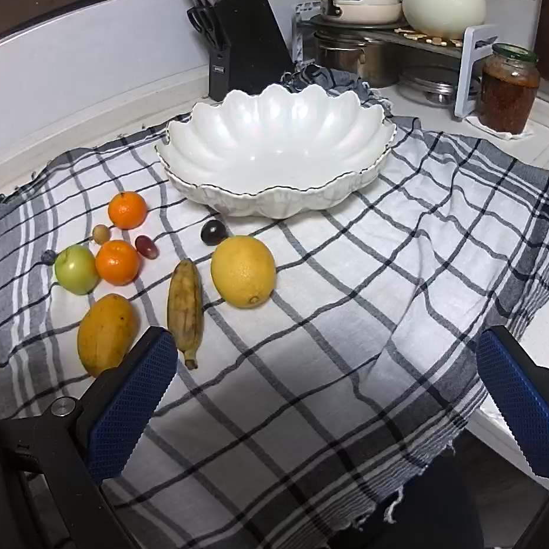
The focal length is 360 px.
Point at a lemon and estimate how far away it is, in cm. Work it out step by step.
Pixel: (243, 271)
Edges: (243, 235), (243, 308)
Apparent size = 308 − 235 = 73 px
Actual size ≈ 6.0 cm
Distance = focal length × actual size ÷ apparent size = 360 × 6.0 ÷ 73 = 29.6 cm
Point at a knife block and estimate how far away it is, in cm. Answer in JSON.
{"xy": [250, 42], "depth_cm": 60.6}
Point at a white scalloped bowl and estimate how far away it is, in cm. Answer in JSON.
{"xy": [277, 150], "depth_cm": 50.4}
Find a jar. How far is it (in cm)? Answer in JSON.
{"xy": [509, 89], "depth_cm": 50.9}
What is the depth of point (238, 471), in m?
0.208
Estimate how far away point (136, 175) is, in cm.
47.8
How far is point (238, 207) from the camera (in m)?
0.342
